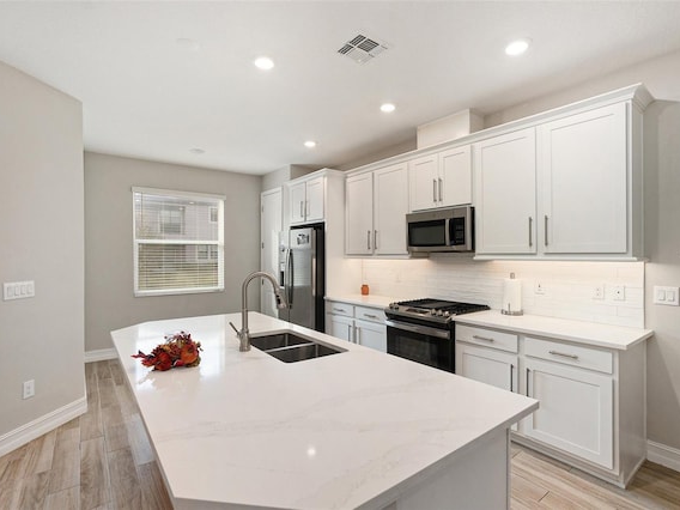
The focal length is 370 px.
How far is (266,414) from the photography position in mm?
1163

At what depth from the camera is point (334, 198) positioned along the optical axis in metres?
4.45

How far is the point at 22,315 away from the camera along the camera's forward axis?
9.02 ft

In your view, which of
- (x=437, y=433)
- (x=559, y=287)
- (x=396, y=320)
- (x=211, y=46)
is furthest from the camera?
(x=396, y=320)

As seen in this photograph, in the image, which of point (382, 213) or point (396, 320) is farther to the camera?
point (382, 213)

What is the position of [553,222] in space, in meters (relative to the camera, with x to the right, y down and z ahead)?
(1.51, -0.23, 2.58)

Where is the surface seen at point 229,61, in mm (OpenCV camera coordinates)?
(-745, -1302, 2475)

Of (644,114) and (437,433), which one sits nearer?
(437,433)

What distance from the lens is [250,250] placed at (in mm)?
5900

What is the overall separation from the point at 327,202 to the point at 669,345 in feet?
10.8

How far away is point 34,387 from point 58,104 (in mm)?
2251

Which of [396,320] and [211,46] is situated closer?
[211,46]

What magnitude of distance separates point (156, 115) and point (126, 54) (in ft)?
3.58

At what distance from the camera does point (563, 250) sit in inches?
99.7

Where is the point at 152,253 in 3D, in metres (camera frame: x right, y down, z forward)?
(-2.60, -0.03, 5.11)

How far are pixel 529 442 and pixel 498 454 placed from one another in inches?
65.7

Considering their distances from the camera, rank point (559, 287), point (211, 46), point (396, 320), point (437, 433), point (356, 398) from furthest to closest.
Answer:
point (396, 320)
point (559, 287)
point (211, 46)
point (356, 398)
point (437, 433)

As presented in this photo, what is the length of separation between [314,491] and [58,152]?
11.3 ft

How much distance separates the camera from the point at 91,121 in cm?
360

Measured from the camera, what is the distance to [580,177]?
8.03ft

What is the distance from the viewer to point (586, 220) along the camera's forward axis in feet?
7.95

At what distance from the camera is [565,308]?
110 inches

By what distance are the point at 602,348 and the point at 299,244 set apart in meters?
3.28
